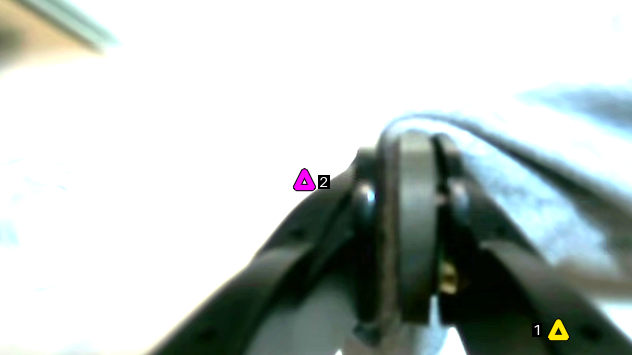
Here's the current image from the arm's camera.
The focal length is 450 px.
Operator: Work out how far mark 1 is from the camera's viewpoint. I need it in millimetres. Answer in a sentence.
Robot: The camera depth at mark 1 is 57mm.
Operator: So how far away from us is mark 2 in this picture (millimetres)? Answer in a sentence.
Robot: The estimated depth of mark 2 from the camera is 309mm.
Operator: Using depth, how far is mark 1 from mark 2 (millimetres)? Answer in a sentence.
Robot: As the crow flies, mark 1 to mark 2 is 256mm.
